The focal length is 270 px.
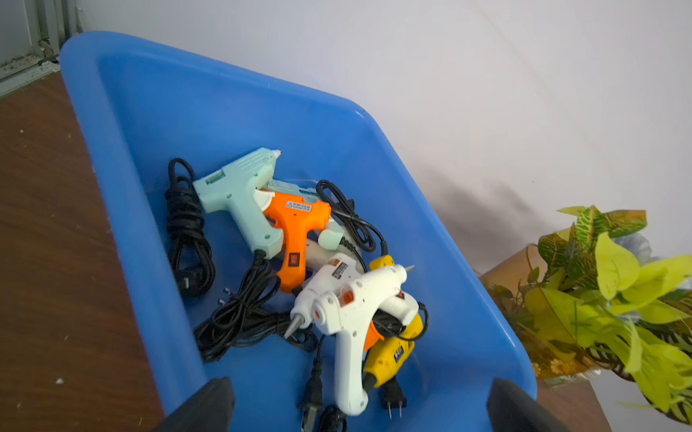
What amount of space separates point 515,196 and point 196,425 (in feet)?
1.720

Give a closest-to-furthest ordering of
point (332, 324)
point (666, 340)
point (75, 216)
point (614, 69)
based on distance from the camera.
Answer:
point (332, 324) < point (75, 216) < point (666, 340) < point (614, 69)

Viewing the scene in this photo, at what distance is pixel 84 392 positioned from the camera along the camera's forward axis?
183 mm

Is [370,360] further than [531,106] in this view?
No

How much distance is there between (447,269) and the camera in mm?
317

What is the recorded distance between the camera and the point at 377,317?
0.900ft

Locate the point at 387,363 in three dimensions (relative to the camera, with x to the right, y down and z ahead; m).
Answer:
(0.045, 0.146, 0.274)

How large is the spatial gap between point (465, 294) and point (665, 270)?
6.63 inches

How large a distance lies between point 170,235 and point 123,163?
0.118m

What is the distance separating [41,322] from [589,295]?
48.4cm

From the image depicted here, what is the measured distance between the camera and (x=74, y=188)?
0.256m

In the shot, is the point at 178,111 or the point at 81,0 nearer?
the point at 178,111

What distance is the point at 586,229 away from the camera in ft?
0.886

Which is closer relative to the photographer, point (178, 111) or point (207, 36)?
point (178, 111)

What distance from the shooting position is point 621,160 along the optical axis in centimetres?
39.5

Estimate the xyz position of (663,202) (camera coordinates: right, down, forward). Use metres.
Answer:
(0.532, -0.022, 0.431)

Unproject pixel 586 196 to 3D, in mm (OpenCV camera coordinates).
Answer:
(407, -31, 442)

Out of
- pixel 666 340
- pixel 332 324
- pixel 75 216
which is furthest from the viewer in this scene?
pixel 666 340

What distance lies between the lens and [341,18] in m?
0.329

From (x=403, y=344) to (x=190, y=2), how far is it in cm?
44.9

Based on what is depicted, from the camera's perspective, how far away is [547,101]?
357mm

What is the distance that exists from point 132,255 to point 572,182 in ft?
1.848

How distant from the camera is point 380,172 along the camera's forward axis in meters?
0.372
